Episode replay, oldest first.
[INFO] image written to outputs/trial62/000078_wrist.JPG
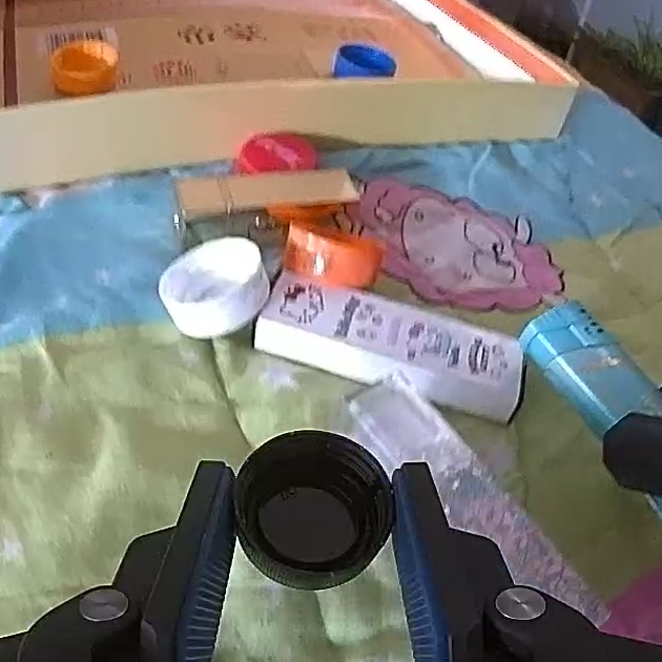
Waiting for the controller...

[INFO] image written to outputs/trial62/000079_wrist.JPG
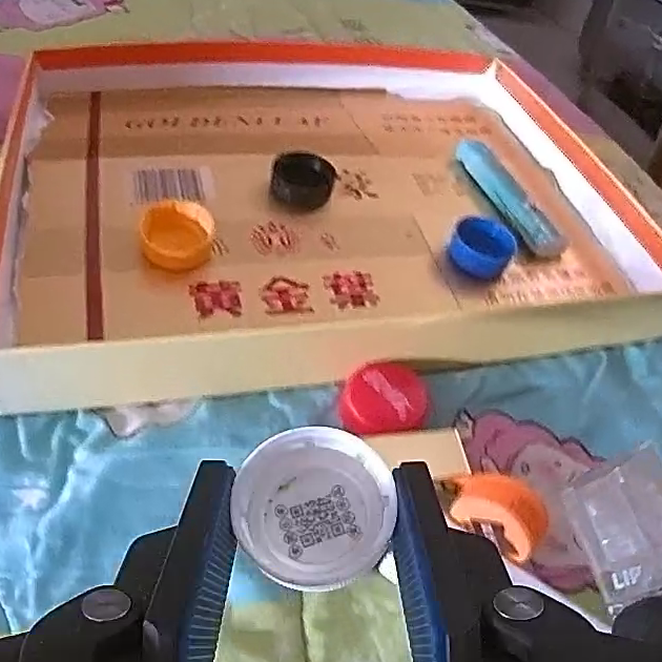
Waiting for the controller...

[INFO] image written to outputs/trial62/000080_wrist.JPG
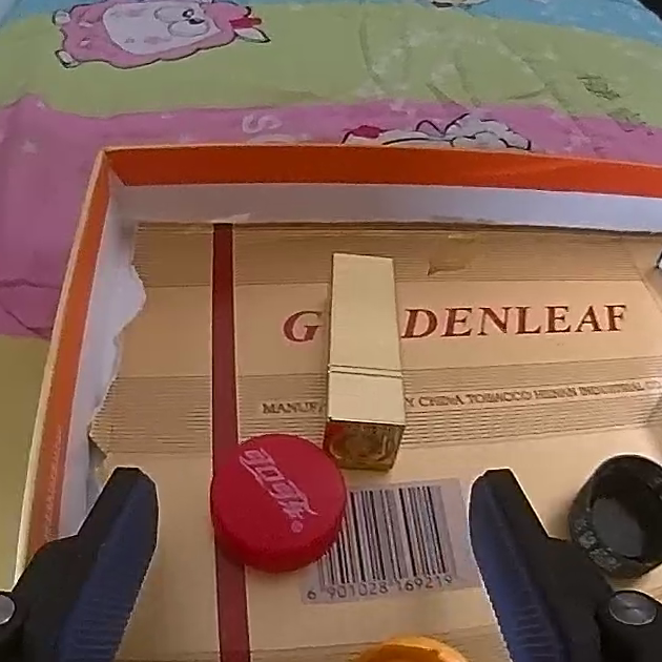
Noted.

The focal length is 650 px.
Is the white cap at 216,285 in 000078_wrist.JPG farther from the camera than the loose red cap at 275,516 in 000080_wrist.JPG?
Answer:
yes
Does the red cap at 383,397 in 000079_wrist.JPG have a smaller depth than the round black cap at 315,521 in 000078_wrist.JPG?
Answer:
no
